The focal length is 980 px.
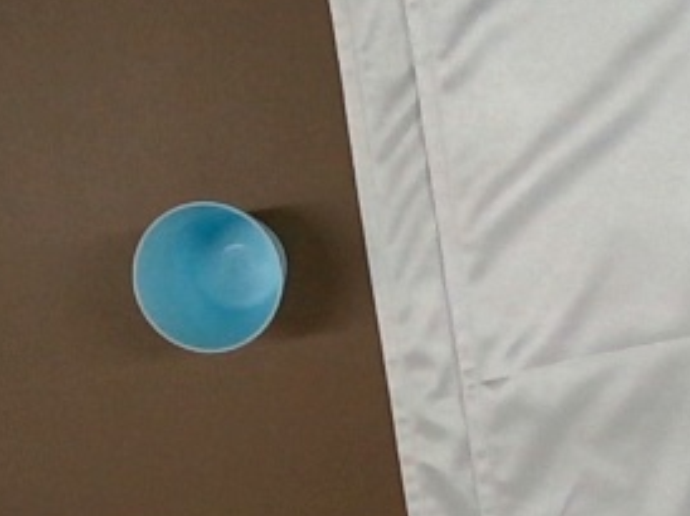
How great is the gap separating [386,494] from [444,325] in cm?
11.1

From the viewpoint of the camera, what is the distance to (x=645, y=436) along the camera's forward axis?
1.875ft

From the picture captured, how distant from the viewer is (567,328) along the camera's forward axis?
1.873 feet

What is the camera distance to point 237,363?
592 millimetres

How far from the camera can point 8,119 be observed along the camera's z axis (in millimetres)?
593

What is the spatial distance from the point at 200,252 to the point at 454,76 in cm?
18.0

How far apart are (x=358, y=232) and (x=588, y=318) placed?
0.145 metres

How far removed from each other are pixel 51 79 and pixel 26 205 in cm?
7.4

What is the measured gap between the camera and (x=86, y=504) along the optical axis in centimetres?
60.7

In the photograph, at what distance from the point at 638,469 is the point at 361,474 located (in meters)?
0.169

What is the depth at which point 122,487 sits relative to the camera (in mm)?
604

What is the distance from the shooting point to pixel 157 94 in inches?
23.01

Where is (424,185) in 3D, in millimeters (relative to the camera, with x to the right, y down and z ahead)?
(47, -42, 573)

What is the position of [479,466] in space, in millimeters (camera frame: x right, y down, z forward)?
(82, 127, 582)

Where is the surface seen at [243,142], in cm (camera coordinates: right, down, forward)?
(-5.8, -6.6, 58.2)

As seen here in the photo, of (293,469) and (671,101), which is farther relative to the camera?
(293,469)

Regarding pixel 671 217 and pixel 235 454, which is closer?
pixel 671 217

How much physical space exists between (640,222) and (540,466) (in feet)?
0.519

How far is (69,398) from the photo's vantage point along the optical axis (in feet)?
1.977

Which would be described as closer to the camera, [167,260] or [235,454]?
[167,260]

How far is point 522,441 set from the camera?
57.9 centimetres
